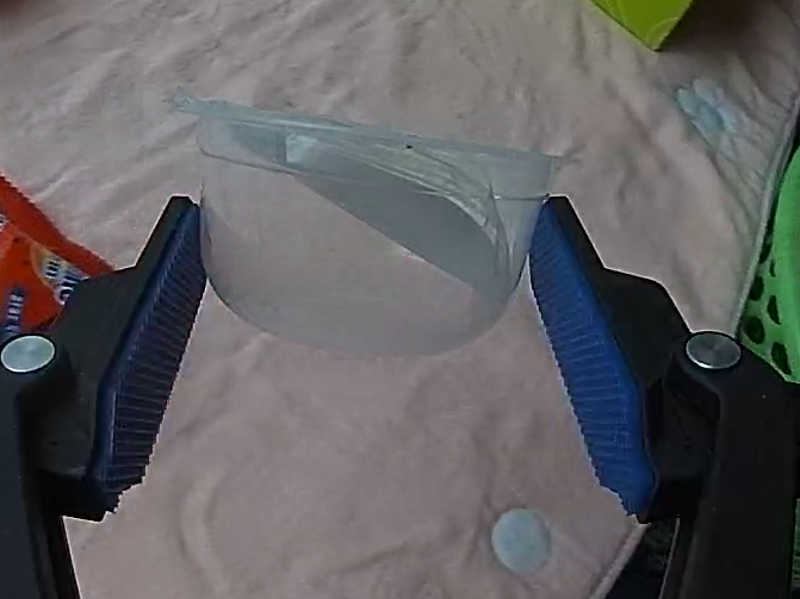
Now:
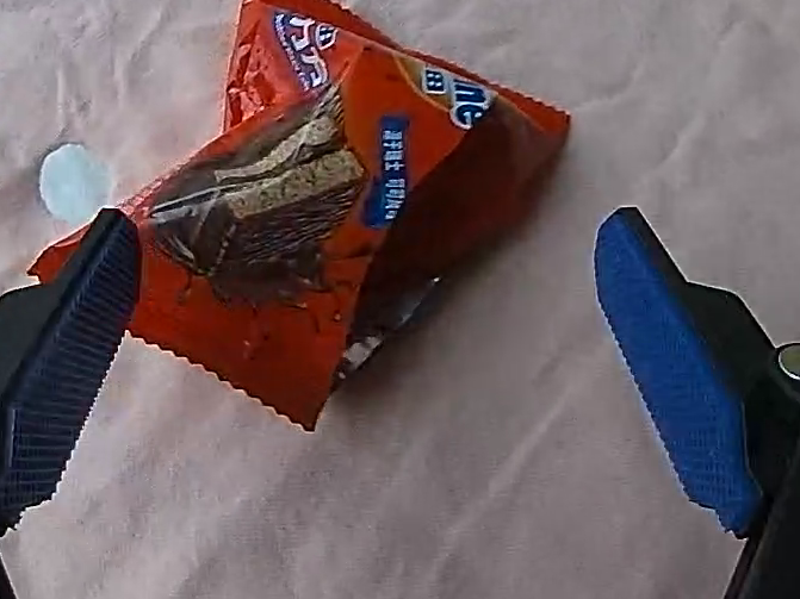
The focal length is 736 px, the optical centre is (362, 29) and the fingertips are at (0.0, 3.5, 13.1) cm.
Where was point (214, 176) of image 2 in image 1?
out of view
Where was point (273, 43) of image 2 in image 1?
out of view
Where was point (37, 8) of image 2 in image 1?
out of view
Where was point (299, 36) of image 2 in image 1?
out of view
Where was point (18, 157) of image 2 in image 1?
out of view
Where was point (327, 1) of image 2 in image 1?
[19, 195]
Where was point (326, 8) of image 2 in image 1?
[14, 201]
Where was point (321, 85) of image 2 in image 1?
out of view
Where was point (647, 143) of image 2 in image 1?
[226, 338]
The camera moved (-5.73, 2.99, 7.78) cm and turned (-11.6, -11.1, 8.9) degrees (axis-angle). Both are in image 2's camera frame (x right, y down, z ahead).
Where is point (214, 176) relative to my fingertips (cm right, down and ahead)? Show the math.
Same point in image 1: out of view, so can't triangulate
Depth by eye ≈ 13.7 cm
Right of the camera = (x - centre x) * depth / focal length = (214 - 362) * 13.7 / 736 = -2.8 cm
Down from the camera = (y - centre y) * depth / focal length = (176 - 29) * 13.7 / 736 = 2.7 cm
From the fingertips = (right, down, depth) - fingertips = (-2.8, 2.7, 13.7) - (0.0, 3.5, 13.1) = (-2.8, -0.8, 0.6) cm
Between the fingers? maybe
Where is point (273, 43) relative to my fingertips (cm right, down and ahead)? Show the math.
Same point in image 1: out of view, so can't triangulate
Depth by eye ≈ 16.6 cm
Right of the camera = (x - centre x) * depth / focal length = (273 - 362) * 16.6 / 736 = -2.0 cm
Down from the camera = (y - centre y) * depth / focal length = (43 - 29) * 16.6 / 736 = 0.3 cm
From the fingertips = (right, down, depth) - fingertips = (-2.0, 0.3, 16.6) - (0.0, 3.5, 13.1) = (-2.0, -3.2, 3.5) cm
Between the fingers? no
